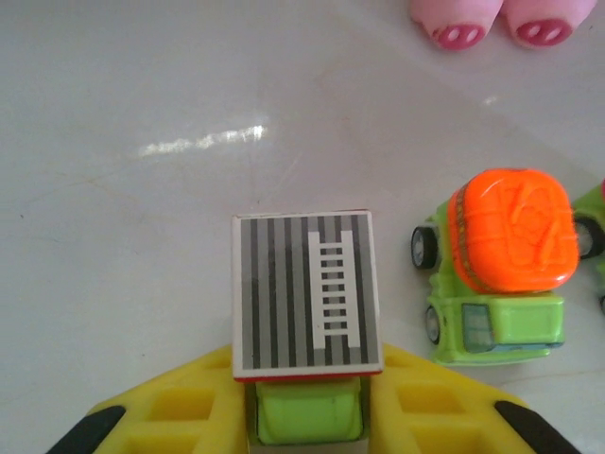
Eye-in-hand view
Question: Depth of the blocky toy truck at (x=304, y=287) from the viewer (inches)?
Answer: 2.7

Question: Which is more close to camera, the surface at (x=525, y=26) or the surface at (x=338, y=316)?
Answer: surface at (x=338, y=316)

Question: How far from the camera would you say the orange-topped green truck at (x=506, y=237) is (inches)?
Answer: 3.2

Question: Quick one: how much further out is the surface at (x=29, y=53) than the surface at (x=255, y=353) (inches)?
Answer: 2.7

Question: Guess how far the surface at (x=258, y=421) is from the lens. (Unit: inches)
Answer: 2.8

